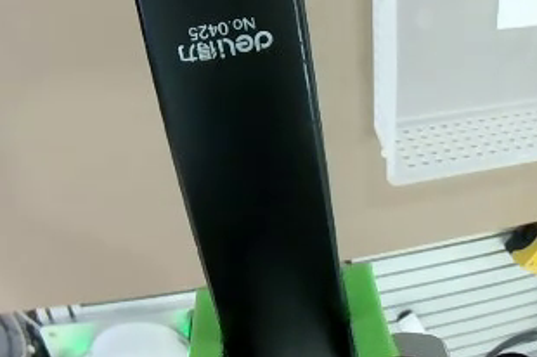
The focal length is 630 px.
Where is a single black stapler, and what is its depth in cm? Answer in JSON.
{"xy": [236, 177], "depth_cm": 11.2}
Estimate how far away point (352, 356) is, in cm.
13.1
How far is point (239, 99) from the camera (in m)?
0.106
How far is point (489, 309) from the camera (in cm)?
85.8
